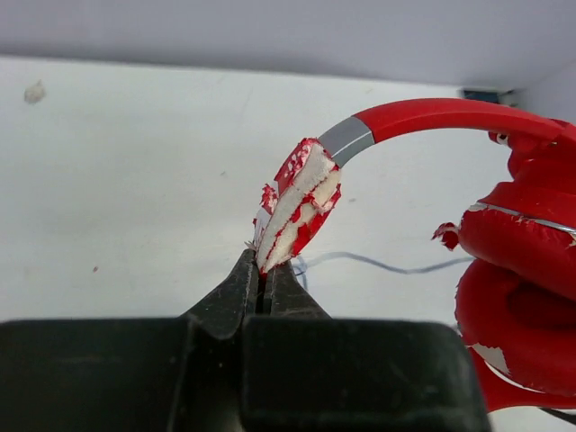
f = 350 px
please estimate depth for the headband at (450, 115)
(in cm)
Around 10.9 centimetres.
Along the viewing direction, how far away is point (197, 175)? (in cm)
About 48.8 centimetres.
Is point (320, 175) less than 4.9 centimetres away from where the picture was taken? Reply YES or NO.
NO
